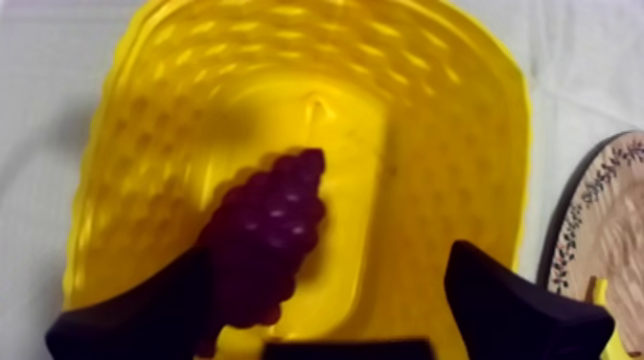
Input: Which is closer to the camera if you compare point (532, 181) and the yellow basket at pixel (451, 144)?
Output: The yellow basket at pixel (451, 144)
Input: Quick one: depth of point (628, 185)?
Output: 27.5 cm
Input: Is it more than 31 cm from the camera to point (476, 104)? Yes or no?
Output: No
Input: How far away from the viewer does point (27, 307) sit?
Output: 22.0 cm
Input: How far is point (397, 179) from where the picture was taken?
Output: 25.5 cm
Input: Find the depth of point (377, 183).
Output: 25.7 cm
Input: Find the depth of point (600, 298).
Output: 25.1 cm
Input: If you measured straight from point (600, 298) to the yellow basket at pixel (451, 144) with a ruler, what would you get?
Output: 21.9 cm
